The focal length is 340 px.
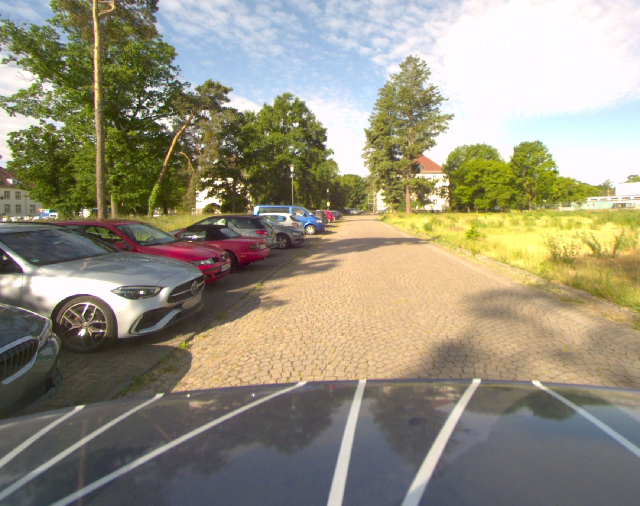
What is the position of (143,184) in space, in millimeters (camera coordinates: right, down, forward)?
(-22259, -8895, 46052)

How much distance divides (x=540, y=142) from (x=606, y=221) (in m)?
33.7

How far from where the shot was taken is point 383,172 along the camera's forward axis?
59.4m

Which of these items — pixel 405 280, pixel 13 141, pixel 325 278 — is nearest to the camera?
pixel 405 280

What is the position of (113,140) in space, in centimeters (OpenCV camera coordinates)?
(-2306, -1289, 4050)

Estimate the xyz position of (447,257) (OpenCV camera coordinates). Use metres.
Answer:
(4.42, 0.16, 11.26)

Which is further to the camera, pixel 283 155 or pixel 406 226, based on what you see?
pixel 283 155

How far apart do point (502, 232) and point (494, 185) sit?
152 ft

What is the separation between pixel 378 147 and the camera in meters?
61.1

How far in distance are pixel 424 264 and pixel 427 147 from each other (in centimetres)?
5742

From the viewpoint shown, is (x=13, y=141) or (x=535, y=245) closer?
(x=535, y=245)

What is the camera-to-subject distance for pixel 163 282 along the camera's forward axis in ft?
16.0

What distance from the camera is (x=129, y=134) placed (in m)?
42.5

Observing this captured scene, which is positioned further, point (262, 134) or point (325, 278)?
point (262, 134)

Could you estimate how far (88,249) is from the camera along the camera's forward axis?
5.77m

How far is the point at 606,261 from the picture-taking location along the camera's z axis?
8.44 metres

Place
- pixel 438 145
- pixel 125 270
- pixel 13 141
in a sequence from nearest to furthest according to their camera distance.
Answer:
pixel 125 270, pixel 438 145, pixel 13 141

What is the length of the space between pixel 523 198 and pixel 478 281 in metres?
48.9

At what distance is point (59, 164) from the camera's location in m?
63.6

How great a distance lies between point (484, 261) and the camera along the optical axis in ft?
32.6

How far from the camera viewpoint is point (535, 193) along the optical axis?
47.9 m

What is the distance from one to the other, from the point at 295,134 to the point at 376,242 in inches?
2273

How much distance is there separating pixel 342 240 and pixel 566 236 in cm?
1116
